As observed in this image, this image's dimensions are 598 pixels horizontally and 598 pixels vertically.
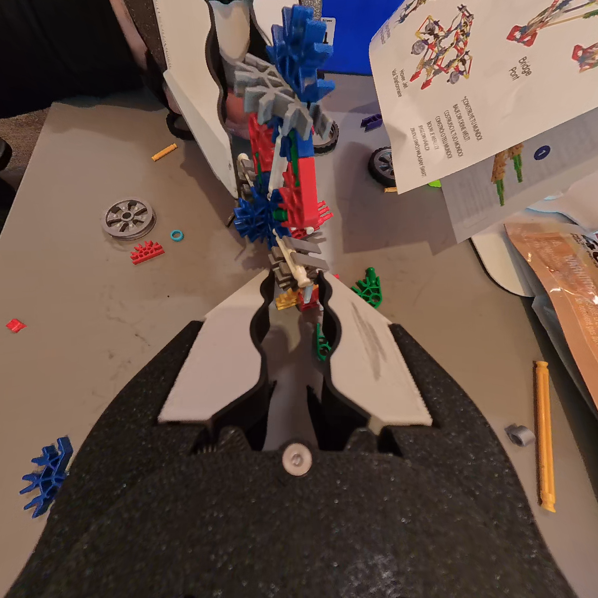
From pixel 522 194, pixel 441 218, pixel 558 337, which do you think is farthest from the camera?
pixel 441 218

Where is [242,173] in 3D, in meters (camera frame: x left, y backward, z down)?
(0.031, -0.136, -0.068)

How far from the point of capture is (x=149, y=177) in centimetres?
22.0

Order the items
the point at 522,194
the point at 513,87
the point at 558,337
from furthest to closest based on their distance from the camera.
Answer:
the point at 558,337, the point at 522,194, the point at 513,87

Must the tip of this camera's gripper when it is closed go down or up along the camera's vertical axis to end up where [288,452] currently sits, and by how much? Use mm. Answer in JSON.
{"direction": "down", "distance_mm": 48}

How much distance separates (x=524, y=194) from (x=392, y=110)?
8.9 cm

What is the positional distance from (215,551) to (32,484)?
166mm

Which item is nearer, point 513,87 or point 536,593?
point 536,593

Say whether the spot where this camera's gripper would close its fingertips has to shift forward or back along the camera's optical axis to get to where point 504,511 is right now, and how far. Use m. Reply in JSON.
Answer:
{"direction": "back", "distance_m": 0.105}

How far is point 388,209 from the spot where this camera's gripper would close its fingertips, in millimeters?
122

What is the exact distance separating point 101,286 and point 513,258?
0.32 metres

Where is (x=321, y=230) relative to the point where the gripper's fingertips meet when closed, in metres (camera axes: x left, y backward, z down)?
(-0.018, -0.056, -0.042)

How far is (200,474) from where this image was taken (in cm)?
4.9

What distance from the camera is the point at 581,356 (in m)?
0.16

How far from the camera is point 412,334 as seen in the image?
0.18 metres

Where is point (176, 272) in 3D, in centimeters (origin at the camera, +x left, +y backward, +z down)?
(9.2, -18.8, -1.9)

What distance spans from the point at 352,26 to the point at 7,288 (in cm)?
37.5

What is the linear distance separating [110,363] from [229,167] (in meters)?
0.14

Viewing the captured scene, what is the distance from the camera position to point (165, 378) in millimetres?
73

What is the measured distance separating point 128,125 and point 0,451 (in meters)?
0.27

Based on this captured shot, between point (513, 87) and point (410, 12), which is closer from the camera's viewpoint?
point (513, 87)

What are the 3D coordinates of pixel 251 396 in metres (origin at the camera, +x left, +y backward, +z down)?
(0.013, -0.068, 0.027)

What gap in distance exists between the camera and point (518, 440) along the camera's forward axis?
153 mm

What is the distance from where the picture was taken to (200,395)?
0.224 feet

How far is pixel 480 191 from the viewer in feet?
0.54

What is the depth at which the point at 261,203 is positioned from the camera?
0.12m
